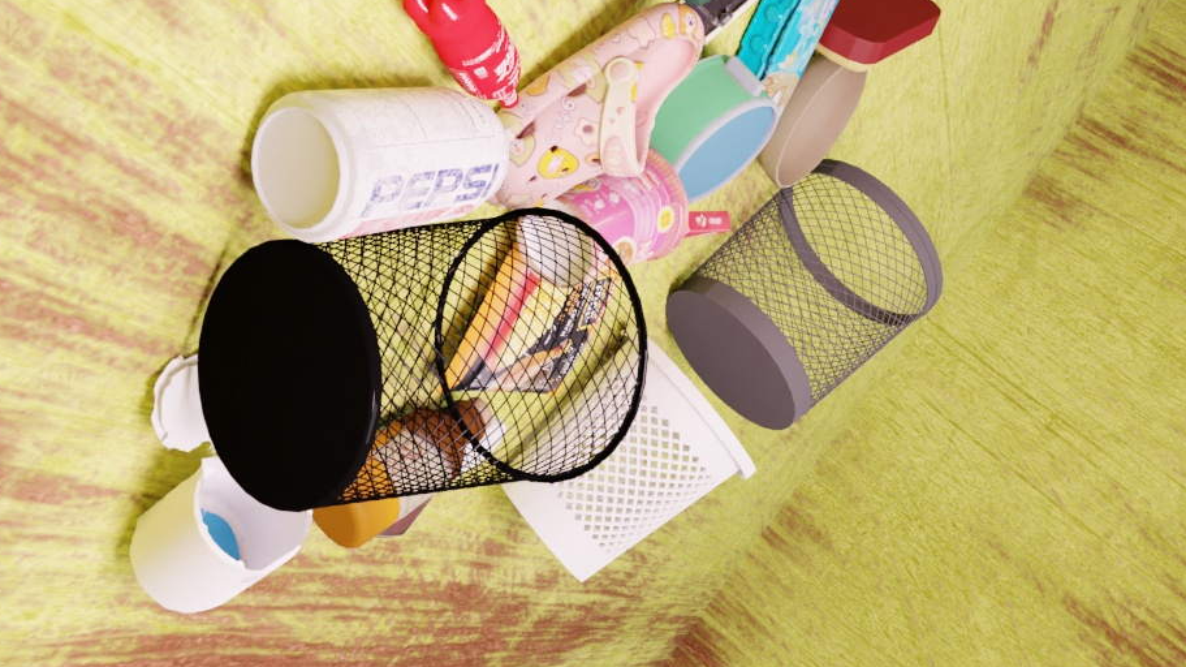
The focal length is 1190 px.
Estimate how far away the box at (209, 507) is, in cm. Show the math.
Endpoints: (161, 370), (295, 555)
Physical span ≈ 13.8 cm
Apparent span = √((295 − 161)² + (555 − 370)²) = 228 px
Distance from the camera = focal length × physical span / apparent span = 1190 × 13.8 / 228 = 72.0 cm
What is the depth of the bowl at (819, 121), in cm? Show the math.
Endpoints: (847, 61), (778, 186)
Physical span ≈ 14.4 cm
Apparent span = √((847 − 778)² + (186 − 61)²) = 143 px
Distance from the camera = focal length × physical span / apparent span = 1190 × 14.4 / 143 = 119.8 cm
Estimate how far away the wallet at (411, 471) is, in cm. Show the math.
Endpoints: (463, 447), (380, 533)
Physical span ≈ 10.3 cm
Apparent span = √((463 − 380)² + (533 − 447)²) = 120 px
Distance from the camera = focal length × physical span / apparent span = 1190 × 10.3 / 120 = 102.1 cm
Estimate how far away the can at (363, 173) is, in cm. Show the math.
Endpoints: (249, 167), (508, 156)
Physical span ≈ 14.4 cm
Apparent span = √((508 − 249)² + (167 − 156)²) = 259 px
Distance from the camera = focal length × physical span / apparent span = 1190 × 14.4 / 259 = 66.2 cm
